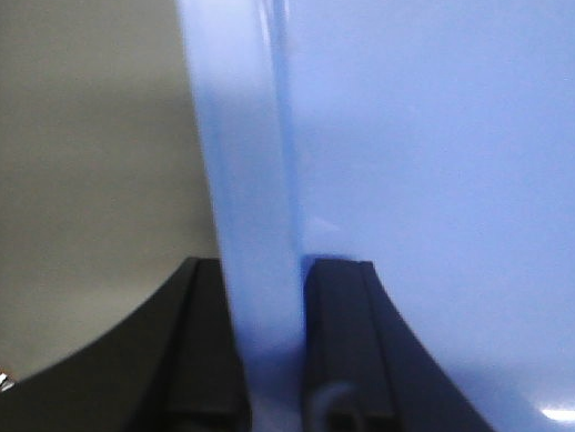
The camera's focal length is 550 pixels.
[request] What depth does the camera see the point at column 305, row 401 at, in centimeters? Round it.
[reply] Approx. 8 cm
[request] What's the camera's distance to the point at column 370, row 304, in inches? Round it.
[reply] Approx. 4 in
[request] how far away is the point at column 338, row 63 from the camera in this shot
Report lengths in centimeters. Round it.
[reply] Approx. 13 cm
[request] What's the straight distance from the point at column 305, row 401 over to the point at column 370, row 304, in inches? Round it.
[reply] Approx. 1 in
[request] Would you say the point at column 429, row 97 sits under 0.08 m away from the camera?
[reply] No
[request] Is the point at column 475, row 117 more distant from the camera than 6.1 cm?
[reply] Yes
